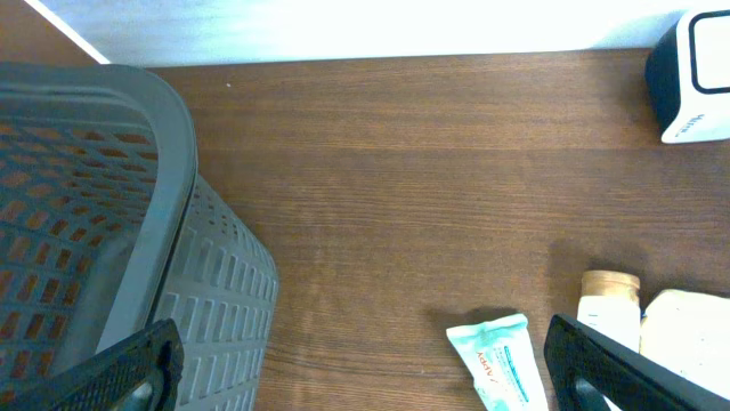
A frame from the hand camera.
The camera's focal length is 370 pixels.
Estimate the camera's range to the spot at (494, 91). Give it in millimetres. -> 492
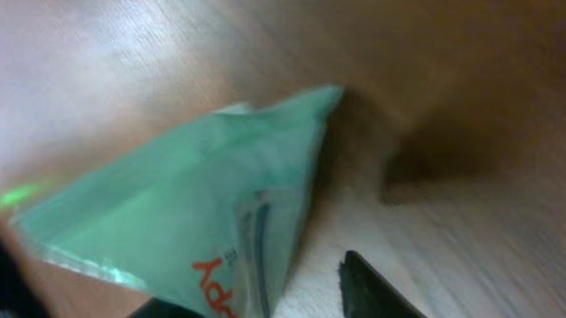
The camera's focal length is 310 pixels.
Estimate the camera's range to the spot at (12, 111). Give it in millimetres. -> 201
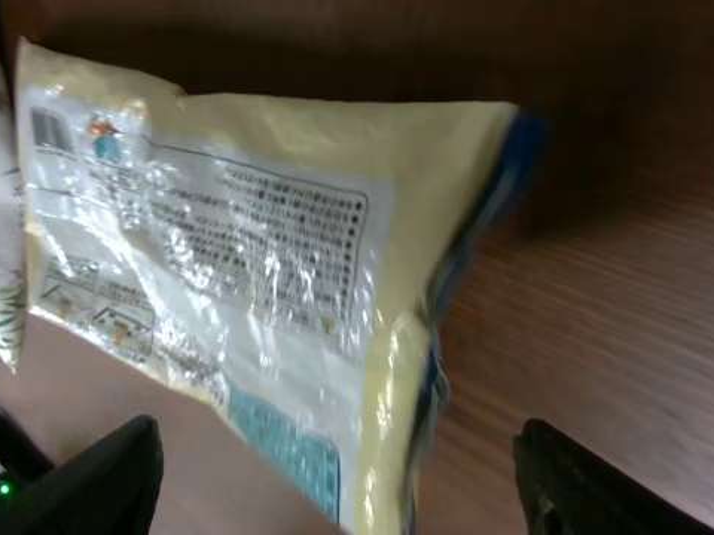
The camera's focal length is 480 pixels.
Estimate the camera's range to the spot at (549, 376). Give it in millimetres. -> 133
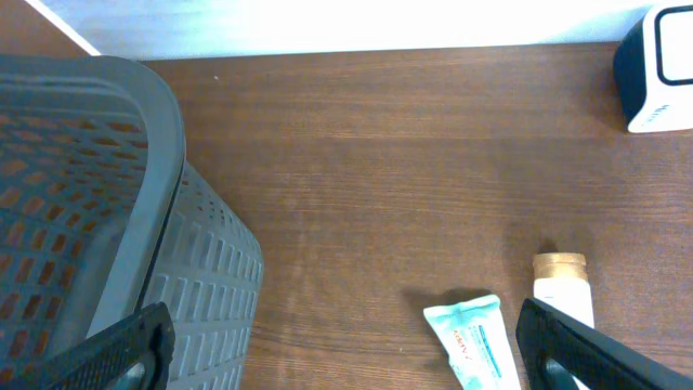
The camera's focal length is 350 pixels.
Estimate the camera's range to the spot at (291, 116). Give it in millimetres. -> 517
